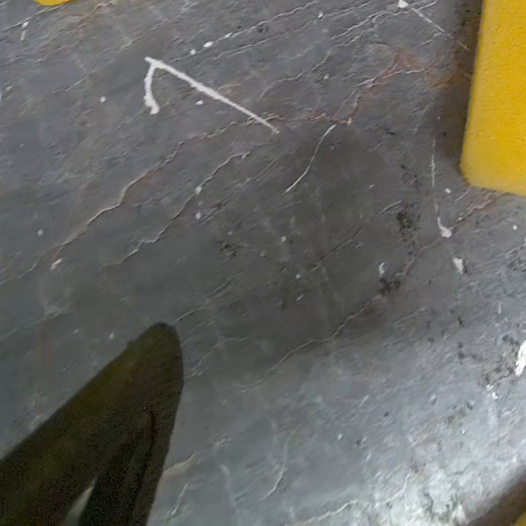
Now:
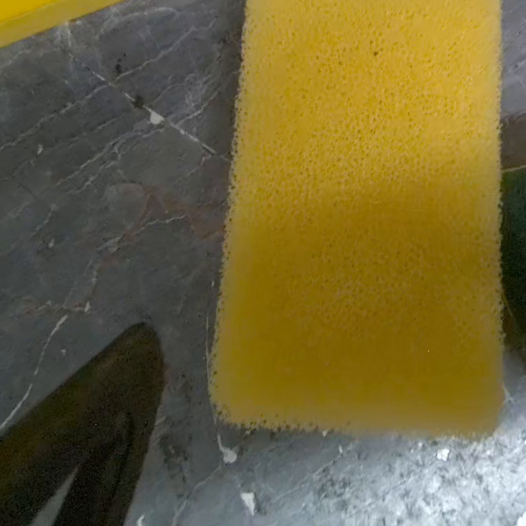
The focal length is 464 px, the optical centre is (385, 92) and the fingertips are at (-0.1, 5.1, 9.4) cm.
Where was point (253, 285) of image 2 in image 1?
[493, 101]
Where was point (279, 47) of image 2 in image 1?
out of view
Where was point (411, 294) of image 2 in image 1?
out of view
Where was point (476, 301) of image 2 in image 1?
out of view
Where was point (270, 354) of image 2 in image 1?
[508, 141]
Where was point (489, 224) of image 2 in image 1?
out of view
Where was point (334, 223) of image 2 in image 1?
out of view
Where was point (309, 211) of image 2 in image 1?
out of view
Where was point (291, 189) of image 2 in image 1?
[522, 43]
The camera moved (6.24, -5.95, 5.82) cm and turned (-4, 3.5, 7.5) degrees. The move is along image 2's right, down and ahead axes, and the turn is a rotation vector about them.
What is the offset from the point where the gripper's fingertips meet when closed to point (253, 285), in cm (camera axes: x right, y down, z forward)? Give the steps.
In image 1: (493, 101)
Lens distortion: small
Corrected for the turn = (493, 101) rotated by (4, -3.5, -7.5) degrees = (462, 57)
Shift in y = 57 - 285 = -228 px
Pixels from centre = 57 - 92 = -35 px
Depth = (focal length * move down - pixels from centre * move ahead) / shift = (464 * (-5.95) - (-35) * 5.82) / (-228) = (-2760.8 - (-203.7)) / (-228) = -2557.1 / (-228) = 11.2 cm
Right of the camera ~ -3.2 cm
Down from the camera ~ 4.4 cm
Offset = (right, down, depth) - fingertips = (-3.2, 4.4, 11.2) - (-0.1, 5.1, 9.4) = (-3.1, -0.7, 1.8) cm
Would the fingertips close on that exact spot? no
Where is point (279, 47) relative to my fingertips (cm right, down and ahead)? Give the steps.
In image 1: out of view, so can't triangulate
Depth by eye ~ 12.6 cm
Right of the camera = (x - centre x) * depth / focal length = (279 - 385) * 12.6 / 464 = -2.9 cm
Down from the camera = (y - centre y) * depth / focal length = (47 - 92) * 12.6 / 464 = -1.2 cm
Offset = (right, down, depth) - fingertips = (-2.9, -1.2, 12.6) - (-0.1, 5.1, 9.4) = (-2.8, -6.3, 3.2) cm
Would the fingertips close on that exact spot? no
